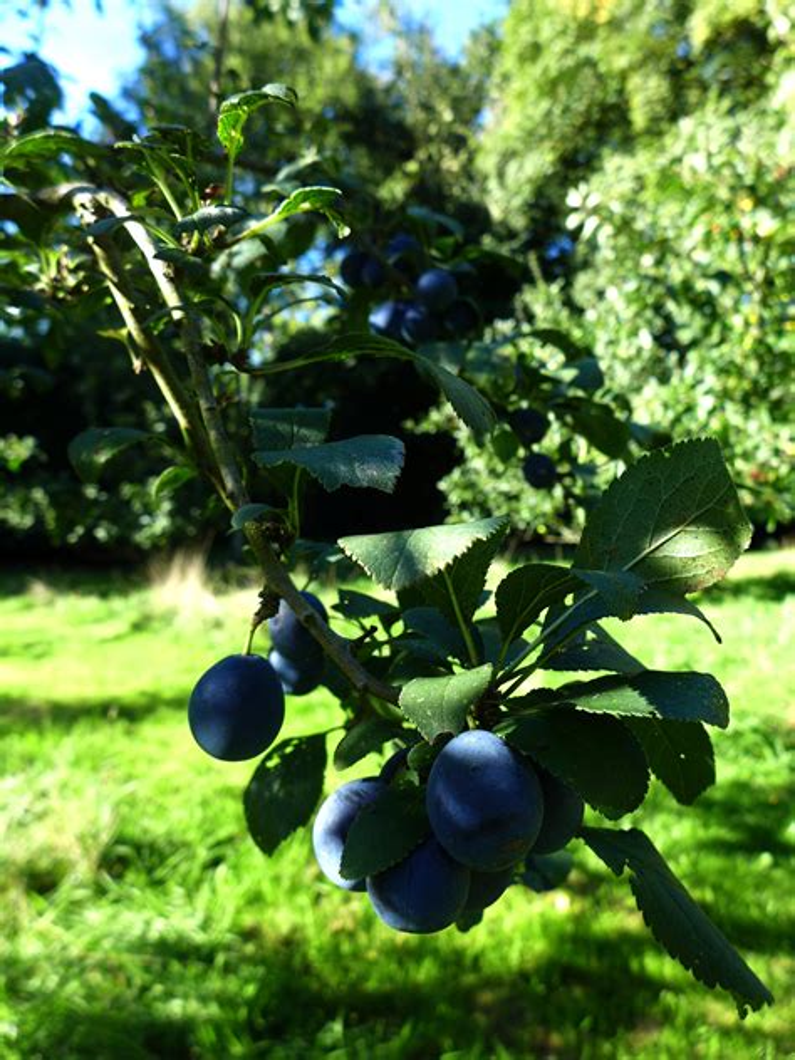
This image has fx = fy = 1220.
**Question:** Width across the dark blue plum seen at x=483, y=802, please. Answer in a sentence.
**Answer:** The real width of the dark blue plum seen at x=483, y=802 is roughly 27mm.

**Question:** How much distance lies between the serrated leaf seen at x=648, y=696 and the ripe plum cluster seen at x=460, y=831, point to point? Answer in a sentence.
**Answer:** The segment joining the serrated leaf seen at x=648, y=696 and the ripe plum cluster seen at x=460, y=831 has a length of 53mm.

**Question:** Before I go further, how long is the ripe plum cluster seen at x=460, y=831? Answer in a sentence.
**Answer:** Based on the photo, the length of the ripe plum cluster seen at x=460, y=831 is estimated at 61mm.

